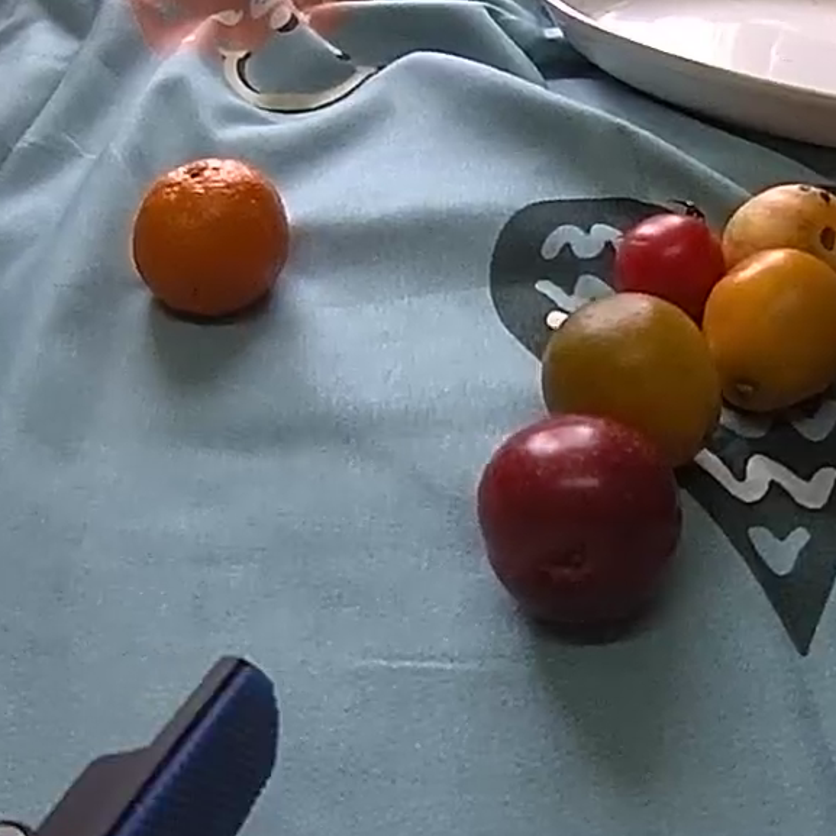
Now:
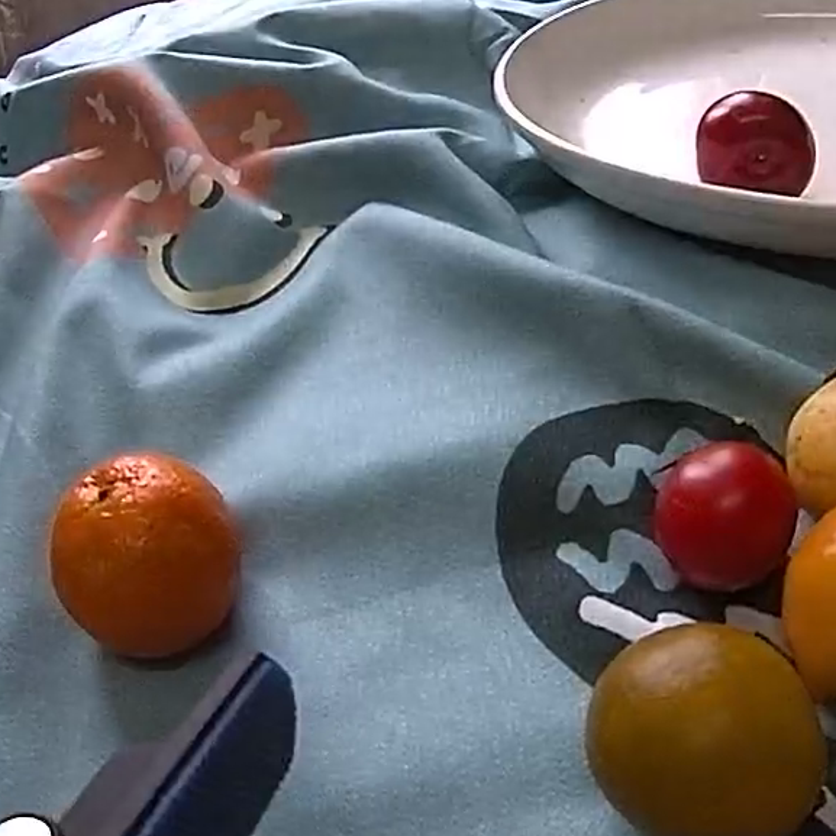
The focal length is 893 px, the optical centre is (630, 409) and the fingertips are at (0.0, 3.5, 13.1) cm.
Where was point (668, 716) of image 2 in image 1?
[610, 336]
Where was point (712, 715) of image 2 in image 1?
[641, 341]
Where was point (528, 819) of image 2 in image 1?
[485, 436]
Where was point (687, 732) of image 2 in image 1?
[619, 353]
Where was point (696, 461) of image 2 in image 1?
[654, 220]
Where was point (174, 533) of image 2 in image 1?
[246, 205]
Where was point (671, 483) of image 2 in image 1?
[633, 232]
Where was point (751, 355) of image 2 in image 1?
[708, 177]
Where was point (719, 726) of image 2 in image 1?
[643, 354]
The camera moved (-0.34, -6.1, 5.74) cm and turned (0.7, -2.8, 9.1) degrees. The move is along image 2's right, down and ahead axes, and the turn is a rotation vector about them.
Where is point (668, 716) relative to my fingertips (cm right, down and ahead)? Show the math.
Match in image 1: (610, 336)
Lens distortion: small
Without the rotation = (610, 336) rotated by (-0.7, 2.8, -9.1) degrees = (643, 348)
Shift in y = 348 - 716 = -368 px
Pixels from centre = 348 - 409 = -61 px
Depth = (focal length * move down - pixels from centre * move ahead) / shift = (893 * (-6.1) - (-61) * 5.74) / (-368) = (-5447.3 - (-350.14)) / (-368) = -5097.16 / (-368) = 13.9 cm
Right of the camera: about 0.6 cm
Down from the camera: about 5.0 cm
From the fingertips = (right, down, depth) - fingertips = (0.6, 5.0, 13.9) - (0.0, 3.5, 13.1) = (0.6, 1.5, 0.8) cm
Between the fingers? maybe
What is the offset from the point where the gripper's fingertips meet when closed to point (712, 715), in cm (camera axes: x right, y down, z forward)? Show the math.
Match in image 1: (641, 341)
Lens distortion: small
Without the rotation = (641, 341) rotated by (-0.7, 2.8, -9.1) degrees = (674, 347)
Shift in y = 347 - 715 = -368 px
Pixels from centre = 347 - 409 = -62 px
Depth = (focal length * move down - pixels from centre * move ahead) / shift = (893 * (-6.1) - (-62) * 5.74) / (-368) = (-5447.3 - (-355.88)) / (-368) = -5091.42 / (-368) = 13.8 cm
Right of the camera: about 1.3 cm
Down from the camera: about 4.9 cm
From the fingertips = (right, down, depth) - fingertips = (1.3, 4.9, 13.8) - (0.0, 3.5, 13.1) = (1.3, 1.4, 0.7) cm
Between the fingers? maybe
